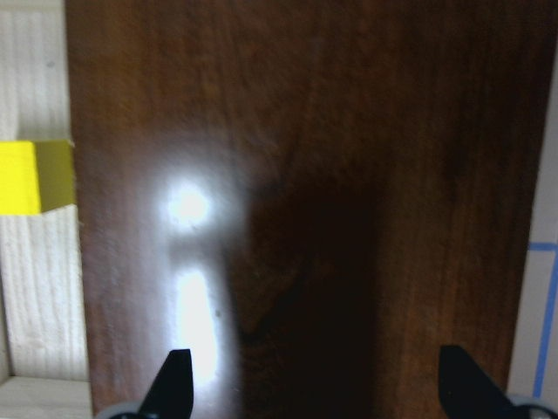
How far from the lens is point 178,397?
0.13 metres

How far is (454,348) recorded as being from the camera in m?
0.14

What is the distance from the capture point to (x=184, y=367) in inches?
5.33

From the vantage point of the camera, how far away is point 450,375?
134mm

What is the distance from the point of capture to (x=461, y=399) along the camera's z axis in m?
0.13

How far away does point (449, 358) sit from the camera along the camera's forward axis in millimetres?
135

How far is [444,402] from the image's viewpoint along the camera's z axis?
14.1cm

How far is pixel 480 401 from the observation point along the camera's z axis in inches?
4.48
